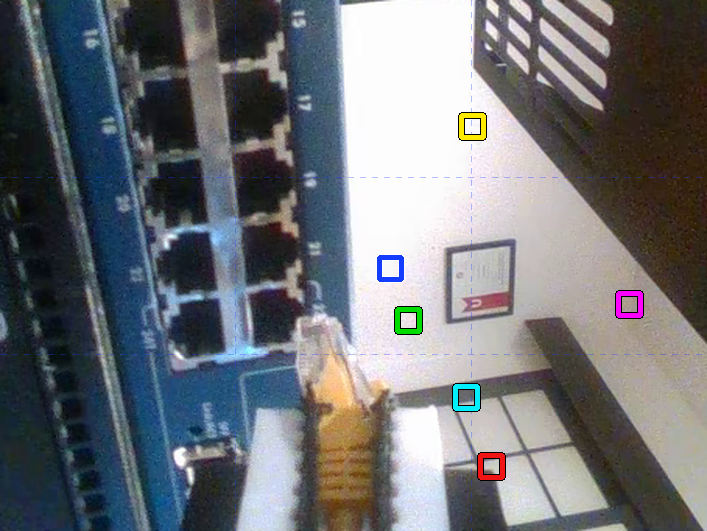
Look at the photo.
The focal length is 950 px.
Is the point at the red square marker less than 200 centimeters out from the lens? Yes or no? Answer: no
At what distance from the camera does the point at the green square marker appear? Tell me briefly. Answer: It's 316 centimeters away.
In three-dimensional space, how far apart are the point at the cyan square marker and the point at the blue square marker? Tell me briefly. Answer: roughly 55 centimeters
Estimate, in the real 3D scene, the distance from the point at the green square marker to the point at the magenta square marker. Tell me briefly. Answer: Estimated: 79 centimeters.
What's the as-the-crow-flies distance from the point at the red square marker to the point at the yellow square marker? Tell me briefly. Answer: It's about 106 centimeters.
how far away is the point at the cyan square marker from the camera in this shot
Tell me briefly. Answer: Somewhere near 325 centimeters.
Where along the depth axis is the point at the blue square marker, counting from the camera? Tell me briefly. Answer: It's about 306 centimeters away.
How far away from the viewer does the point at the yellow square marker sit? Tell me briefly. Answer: Somewhere near 289 centimeters.
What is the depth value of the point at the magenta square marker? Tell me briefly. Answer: I'd estimate 330 centimeters.
